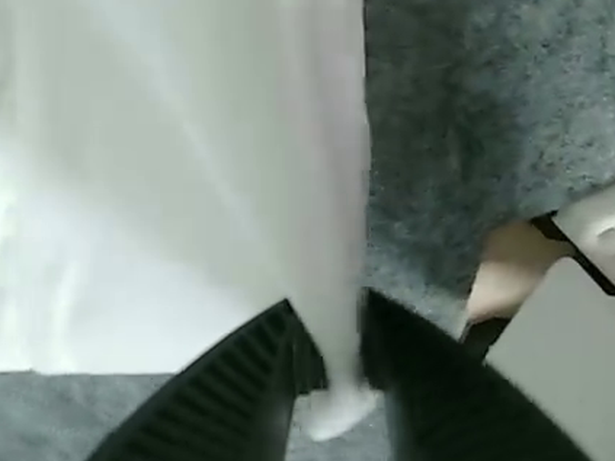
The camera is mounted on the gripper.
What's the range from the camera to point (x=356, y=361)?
0.131 meters.
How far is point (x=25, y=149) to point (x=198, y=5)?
0.051 meters.
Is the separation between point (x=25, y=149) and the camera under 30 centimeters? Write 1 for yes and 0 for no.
1
